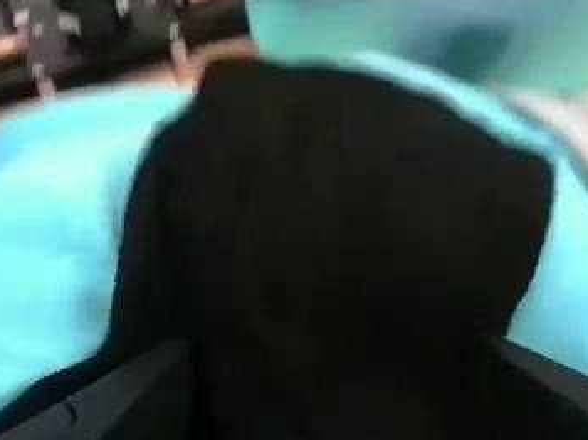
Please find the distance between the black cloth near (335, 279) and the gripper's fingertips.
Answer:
1.7 centimeters
